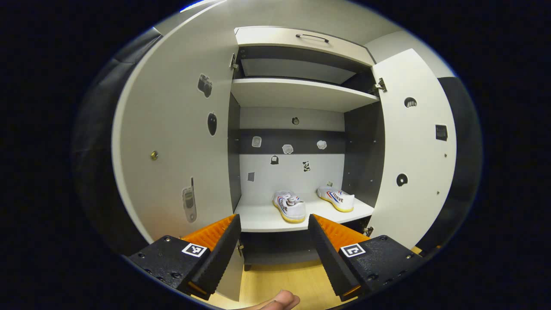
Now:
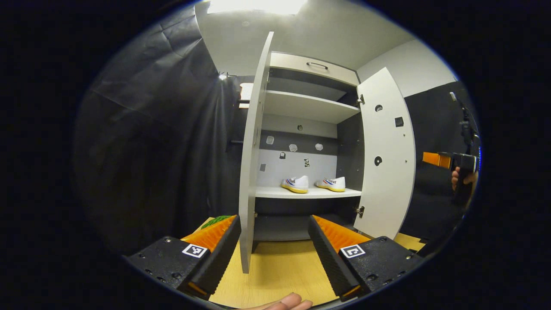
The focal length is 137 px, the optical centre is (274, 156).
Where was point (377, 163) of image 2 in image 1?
[400, 183]
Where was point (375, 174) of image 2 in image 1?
[394, 195]
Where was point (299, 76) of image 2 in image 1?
[287, 54]
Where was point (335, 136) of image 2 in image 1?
[343, 129]
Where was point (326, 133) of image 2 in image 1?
[330, 126]
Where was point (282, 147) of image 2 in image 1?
[273, 150]
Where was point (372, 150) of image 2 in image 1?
[395, 163]
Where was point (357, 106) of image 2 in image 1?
[375, 94]
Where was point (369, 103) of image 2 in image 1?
[392, 92]
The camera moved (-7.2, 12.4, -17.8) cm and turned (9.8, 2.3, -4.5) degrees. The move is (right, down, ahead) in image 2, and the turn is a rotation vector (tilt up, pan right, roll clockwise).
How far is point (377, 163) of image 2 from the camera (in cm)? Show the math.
In image 1: (400, 183)
Lens distortion: too large to triangulate
Depth: about 42.9 cm
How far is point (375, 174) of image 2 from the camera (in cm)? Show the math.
In image 1: (394, 195)
Lens distortion: too large to triangulate
Depth: about 43.3 cm
